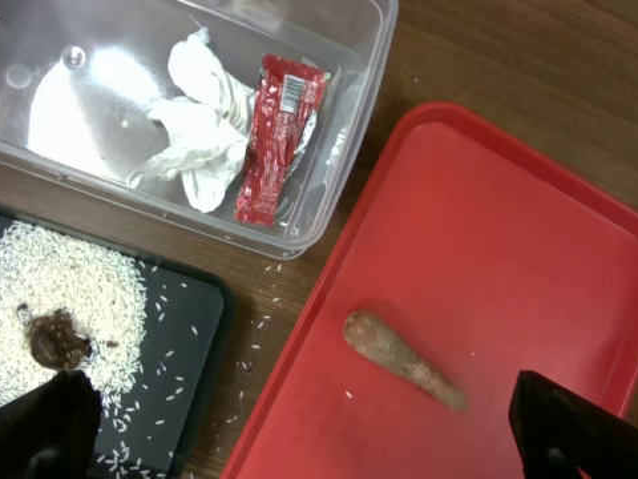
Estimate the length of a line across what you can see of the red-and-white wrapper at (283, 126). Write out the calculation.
Physical size ≈ 13.4 cm
Edge pixels: (265, 225), (296, 62)
Size in the image = √((296 − 265)² + (225 − 62)²) = 166 px
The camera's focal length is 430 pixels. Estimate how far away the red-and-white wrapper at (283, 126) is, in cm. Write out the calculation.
Distance from the camera = focal length × physical size ÷ size in the image = 430 × 13.4 ÷ 166 = 34.7 cm
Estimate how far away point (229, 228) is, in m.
0.336
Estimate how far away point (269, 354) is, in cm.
35.0
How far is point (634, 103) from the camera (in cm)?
41.4
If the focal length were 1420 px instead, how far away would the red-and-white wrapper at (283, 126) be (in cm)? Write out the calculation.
Distance from the camera = focal length × physical size ÷ size in the image = 1420 × 13.4 ÷ 166 = 114.6 cm
